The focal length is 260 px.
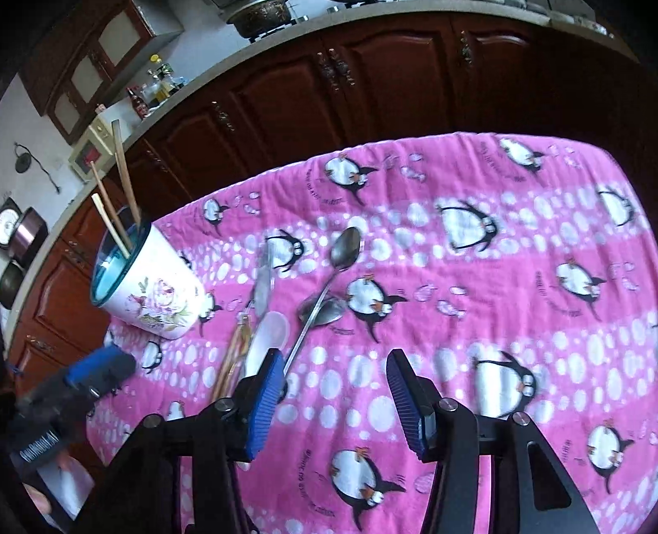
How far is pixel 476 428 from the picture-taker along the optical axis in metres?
0.056

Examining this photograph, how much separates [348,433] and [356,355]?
5.9 centimetres

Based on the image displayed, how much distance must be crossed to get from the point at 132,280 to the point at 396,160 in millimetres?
289

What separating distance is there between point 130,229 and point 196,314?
0.144 metres

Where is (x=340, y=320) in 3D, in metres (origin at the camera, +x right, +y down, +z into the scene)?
(0.009, 0.044, 0.209)

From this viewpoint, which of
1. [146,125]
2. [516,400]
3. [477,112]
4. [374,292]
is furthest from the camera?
[146,125]

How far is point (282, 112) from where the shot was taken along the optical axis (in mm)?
764

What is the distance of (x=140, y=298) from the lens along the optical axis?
0.685 feet

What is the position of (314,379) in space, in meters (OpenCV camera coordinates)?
(-0.011, 0.086, 0.183)

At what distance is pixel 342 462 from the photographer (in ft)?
0.445

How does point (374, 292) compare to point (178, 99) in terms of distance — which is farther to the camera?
point (178, 99)

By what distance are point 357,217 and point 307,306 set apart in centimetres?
10.4

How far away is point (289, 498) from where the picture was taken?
0.411ft

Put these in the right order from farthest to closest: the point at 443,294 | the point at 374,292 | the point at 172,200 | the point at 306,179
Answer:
the point at 172,200
the point at 306,179
the point at 374,292
the point at 443,294

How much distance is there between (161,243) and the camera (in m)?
0.239

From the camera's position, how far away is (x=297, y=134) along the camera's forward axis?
0.835 metres

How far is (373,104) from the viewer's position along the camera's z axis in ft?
2.349

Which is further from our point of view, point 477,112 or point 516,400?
point 477,112

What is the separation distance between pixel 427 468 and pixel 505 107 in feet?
3.335

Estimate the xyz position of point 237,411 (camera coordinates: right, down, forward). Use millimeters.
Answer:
(-31, 48, 72)

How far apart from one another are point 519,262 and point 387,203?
138mm

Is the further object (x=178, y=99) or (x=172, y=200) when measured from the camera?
(x=172, y=200)

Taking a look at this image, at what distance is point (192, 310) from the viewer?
0.273 metres
